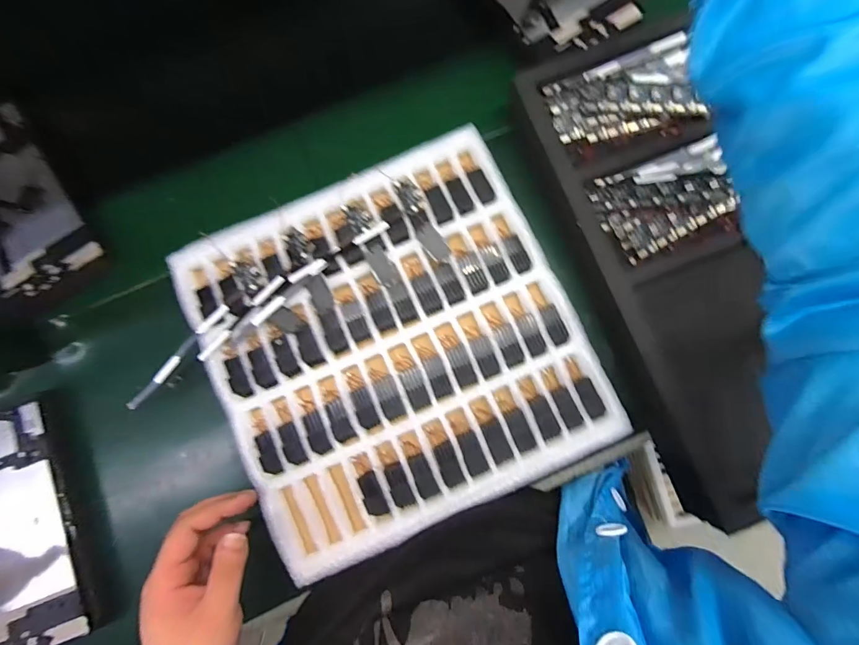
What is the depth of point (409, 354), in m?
0.377
